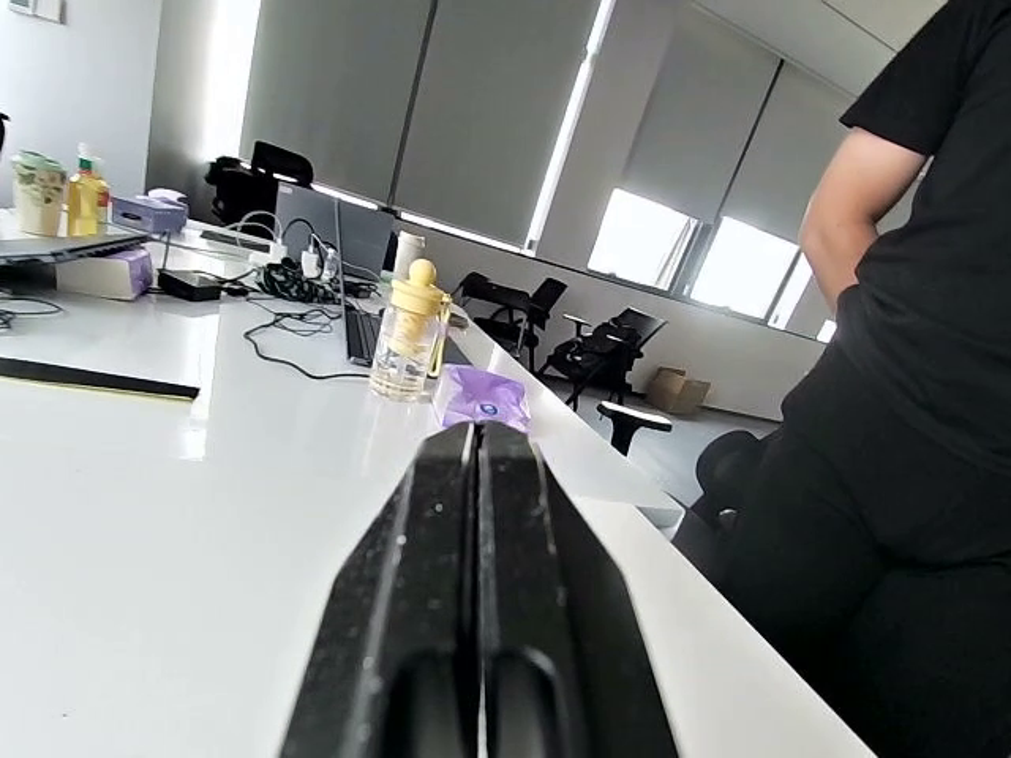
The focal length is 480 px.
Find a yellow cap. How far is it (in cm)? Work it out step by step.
Location: (416, 296)
Opposite edges: (417, 259), (417, 313)
Size in the image = 313 − 259 = 54 px
True size ≈ 6.8 cm
Depth = focal length × true size ÷ size in the image = 480 × 6.8 ÷ 54 = 60.4 cm
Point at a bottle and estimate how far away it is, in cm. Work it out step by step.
Location: (408, 332)
Opposite edges: (391, 396), (428, 261)
Size in the image = √((428 − 391)² + (396 − 261)²) = 140 px
True size ≈ 18.1 cm
Depth = focal length × true size ÷ size in the image = 480 × 18.1 ÷ 140 = 62.1 cm
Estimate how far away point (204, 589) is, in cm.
28.3
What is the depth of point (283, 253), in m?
1.270
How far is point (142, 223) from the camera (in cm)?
124.9
